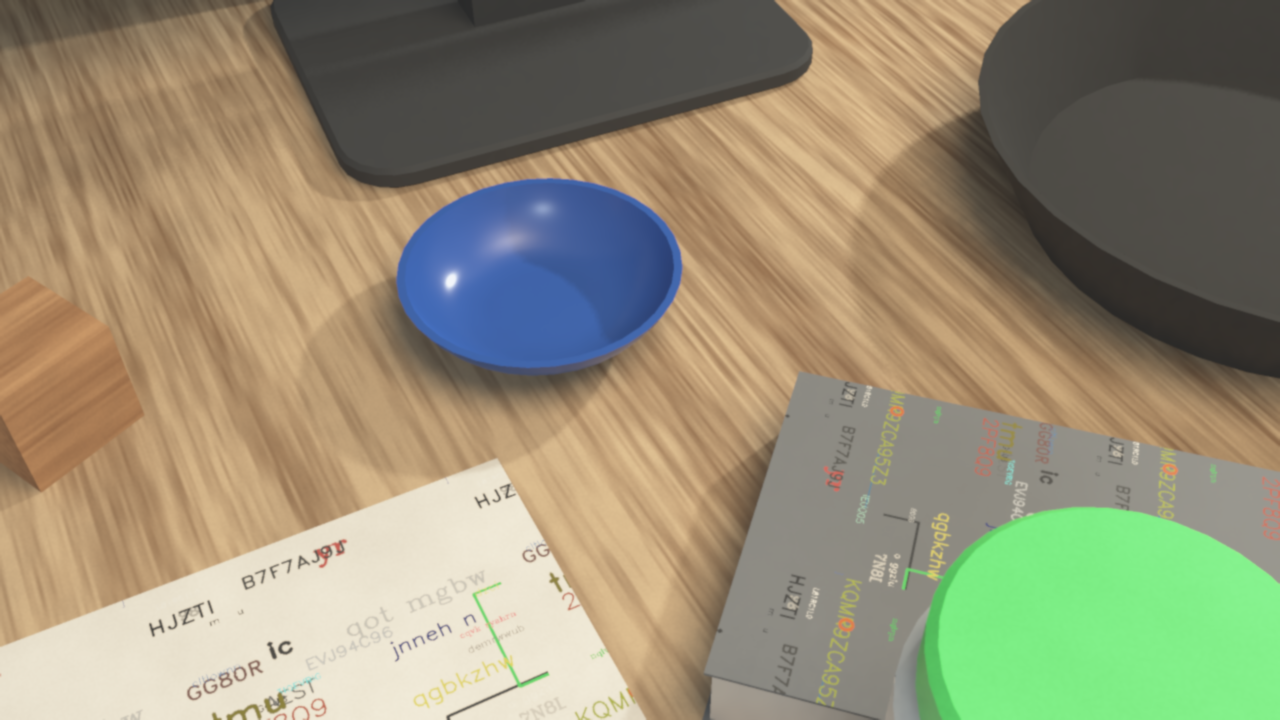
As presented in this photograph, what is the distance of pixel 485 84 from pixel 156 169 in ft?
0.47

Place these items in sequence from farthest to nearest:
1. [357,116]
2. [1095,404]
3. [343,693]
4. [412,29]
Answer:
[412,29], [357,116], [1095,404], [343,693]

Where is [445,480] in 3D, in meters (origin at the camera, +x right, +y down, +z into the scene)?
(-0.064, 0.039, 0.437)

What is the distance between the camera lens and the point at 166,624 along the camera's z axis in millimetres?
399

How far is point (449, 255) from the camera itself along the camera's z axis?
496mm

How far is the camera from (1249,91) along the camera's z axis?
58.1 cm

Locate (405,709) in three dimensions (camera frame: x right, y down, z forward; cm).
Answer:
(-6.6, 9.9, 37.8)

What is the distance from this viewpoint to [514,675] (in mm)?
385

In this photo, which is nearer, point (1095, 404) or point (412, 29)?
point (1095, 404)

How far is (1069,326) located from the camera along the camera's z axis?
19.08 inches

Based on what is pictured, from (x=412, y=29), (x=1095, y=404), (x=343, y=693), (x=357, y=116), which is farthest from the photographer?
(x=412, y=29)

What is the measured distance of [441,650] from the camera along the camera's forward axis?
0.39 metres

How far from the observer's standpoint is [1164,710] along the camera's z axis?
21.1 centimetres

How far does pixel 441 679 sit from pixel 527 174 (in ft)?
0.78

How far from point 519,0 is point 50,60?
21.8 centimetres

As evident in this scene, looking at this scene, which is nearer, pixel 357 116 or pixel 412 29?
pixel 357 116

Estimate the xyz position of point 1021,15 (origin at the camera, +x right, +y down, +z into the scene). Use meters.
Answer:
(0.157, -0.142, 0.550)

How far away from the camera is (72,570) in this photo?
41.3cm

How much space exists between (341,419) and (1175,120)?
0.37 metres

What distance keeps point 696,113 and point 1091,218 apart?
171mm

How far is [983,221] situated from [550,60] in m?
0.20

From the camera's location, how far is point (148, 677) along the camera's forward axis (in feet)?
1.27
